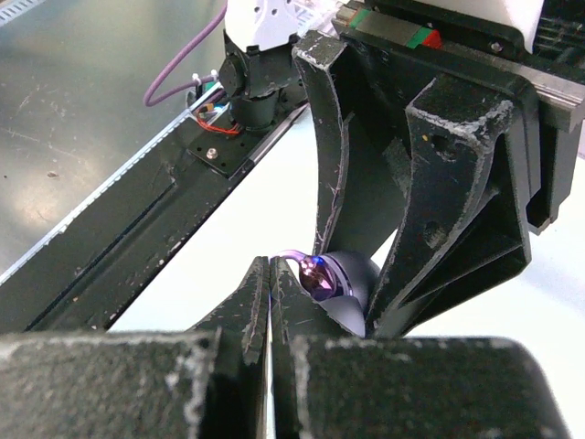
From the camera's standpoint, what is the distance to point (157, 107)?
0.541 metres

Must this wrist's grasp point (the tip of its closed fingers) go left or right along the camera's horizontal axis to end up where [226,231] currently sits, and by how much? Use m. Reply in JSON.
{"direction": "left", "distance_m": 0.071}

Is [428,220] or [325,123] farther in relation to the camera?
[325,123]

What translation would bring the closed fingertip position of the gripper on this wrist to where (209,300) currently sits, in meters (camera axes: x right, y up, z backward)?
(-0.082, -0.071, -0.276)

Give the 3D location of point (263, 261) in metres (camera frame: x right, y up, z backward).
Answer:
(-0.010, -0.015, -0.138)

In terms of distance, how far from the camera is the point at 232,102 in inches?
19.33

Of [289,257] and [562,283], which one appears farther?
[562,283]

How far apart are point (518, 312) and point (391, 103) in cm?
42.6

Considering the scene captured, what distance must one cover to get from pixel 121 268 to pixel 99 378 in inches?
17.15

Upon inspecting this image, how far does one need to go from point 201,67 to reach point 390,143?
50.4 cm

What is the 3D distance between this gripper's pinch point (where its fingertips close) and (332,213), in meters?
0.033

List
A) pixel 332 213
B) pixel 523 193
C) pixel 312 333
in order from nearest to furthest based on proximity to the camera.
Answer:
1. pixel 312 333
2. pixel 523 193
3. pixel 332 213

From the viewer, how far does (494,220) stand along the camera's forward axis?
0.132 metres

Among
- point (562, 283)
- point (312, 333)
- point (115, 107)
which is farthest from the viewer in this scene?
point (115, 107)

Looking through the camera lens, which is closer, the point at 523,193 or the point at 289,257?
the point at 523,193

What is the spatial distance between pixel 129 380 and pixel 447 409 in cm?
2.6

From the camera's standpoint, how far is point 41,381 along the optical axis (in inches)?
1.21

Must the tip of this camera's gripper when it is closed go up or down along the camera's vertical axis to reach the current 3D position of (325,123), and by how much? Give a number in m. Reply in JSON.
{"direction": "up", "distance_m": 0.052}

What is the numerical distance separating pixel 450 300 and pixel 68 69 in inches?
23.93

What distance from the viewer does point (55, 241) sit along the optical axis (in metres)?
0.430

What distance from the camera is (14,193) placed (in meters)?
0.452

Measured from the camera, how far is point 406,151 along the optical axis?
0.157 metres

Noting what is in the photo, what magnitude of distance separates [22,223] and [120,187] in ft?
0.380

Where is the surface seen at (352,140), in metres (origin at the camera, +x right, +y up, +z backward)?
(0.021, 0.027, -0.138)

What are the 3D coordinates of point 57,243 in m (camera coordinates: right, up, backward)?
(-0.266, -0.027, -0.429)

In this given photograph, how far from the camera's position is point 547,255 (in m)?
0.503

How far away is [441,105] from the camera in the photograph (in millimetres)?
93
